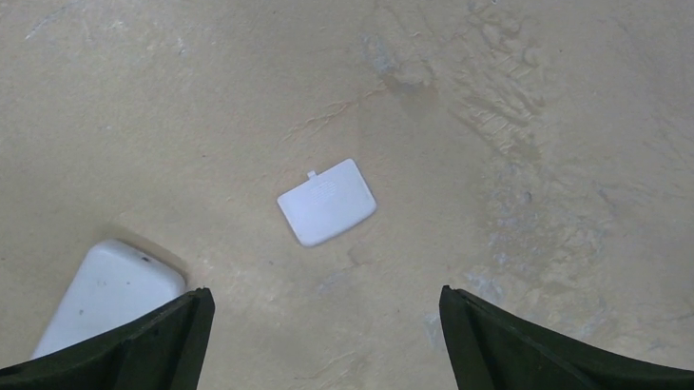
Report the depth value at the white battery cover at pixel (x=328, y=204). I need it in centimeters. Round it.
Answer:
24 centimeters
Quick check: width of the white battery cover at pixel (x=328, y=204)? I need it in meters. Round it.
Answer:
0.05 meters
